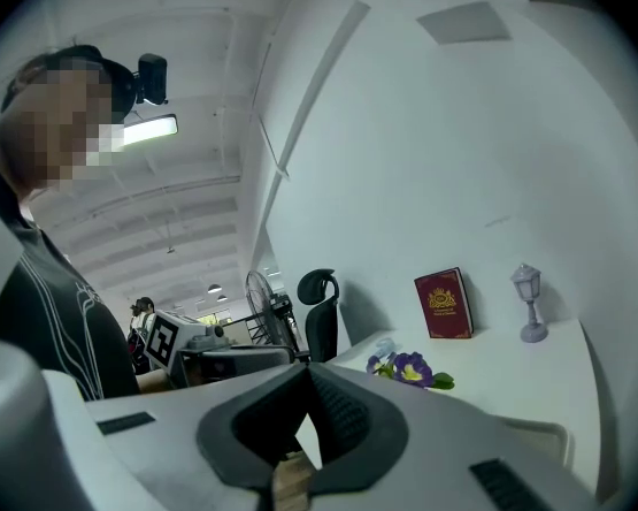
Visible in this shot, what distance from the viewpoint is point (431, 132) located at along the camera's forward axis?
0.444 m

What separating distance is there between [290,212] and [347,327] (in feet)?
3.324

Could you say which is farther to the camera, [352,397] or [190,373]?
[190,373]

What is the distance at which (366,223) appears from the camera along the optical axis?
77.5cm

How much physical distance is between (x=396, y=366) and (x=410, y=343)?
16.72 inches

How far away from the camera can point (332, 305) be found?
0.813 m

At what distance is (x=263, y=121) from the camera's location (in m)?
1.418

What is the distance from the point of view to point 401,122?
51.4 cm

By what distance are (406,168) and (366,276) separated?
0.505m

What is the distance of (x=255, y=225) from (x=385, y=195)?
6.870 ft

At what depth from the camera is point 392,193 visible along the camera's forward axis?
62.7 cm

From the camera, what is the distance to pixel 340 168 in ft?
2.741

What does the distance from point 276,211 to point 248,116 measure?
127.2cm

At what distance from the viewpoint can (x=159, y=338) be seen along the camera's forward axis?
14.8 cm

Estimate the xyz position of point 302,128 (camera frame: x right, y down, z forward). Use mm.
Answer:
(-99, -843, 1025)

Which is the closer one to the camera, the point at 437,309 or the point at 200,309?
the point at 437,309

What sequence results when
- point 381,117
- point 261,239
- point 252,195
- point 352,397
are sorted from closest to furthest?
point 352,397
point 381,117
point 252,195
point 261,239

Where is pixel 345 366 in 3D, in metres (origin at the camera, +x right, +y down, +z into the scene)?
(0.099, 0.398, 0.552)

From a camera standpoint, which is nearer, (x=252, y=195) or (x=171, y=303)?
(x=252, y=195)

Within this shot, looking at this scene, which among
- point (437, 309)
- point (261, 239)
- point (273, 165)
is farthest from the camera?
point (261, 239)

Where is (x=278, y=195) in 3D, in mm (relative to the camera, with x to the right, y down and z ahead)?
(-377, -577, 1594)

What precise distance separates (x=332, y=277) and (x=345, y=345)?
60.4 centimetres

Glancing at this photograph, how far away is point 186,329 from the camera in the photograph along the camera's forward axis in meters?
0.164
